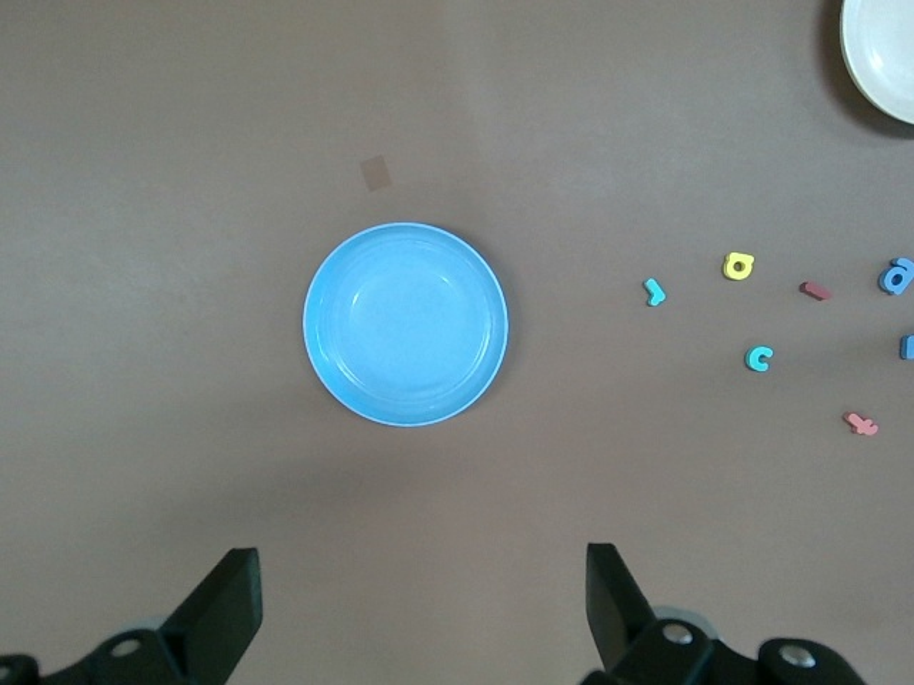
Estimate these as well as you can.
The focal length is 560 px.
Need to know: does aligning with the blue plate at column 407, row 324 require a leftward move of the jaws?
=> Yep.
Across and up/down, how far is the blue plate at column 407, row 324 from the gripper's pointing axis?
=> Left: 4.4 cm, up: 5.2 cm.
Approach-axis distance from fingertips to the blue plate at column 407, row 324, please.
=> 39.4 cm.
